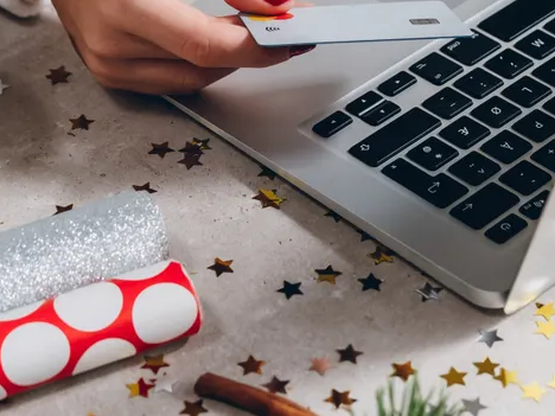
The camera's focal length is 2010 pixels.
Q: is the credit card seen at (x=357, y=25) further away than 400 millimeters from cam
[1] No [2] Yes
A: 2
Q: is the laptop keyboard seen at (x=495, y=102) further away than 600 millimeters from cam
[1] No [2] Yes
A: 2
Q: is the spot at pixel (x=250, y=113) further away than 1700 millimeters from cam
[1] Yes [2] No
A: 2
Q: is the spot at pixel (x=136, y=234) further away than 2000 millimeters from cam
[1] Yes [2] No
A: 2
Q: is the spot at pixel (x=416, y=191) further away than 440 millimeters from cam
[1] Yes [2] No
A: 1
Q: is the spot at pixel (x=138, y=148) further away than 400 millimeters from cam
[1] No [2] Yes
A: 2
